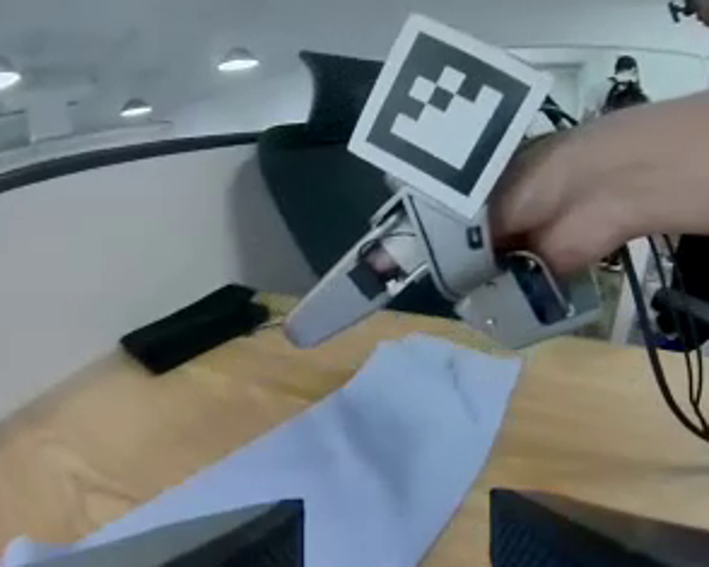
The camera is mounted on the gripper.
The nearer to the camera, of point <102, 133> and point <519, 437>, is point <519, 437>.
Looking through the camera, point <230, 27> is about 470.7 centimeters away.
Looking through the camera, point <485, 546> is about 16.7 centimeters away.
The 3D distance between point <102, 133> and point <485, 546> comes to 767.9 centimeters.
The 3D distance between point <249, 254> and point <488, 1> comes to 464.1 centimeters.
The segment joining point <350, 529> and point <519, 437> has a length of 14.3 centimeters.
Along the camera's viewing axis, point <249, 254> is 66.8 centimeters out.
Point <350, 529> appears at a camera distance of 19.0 centimeters.
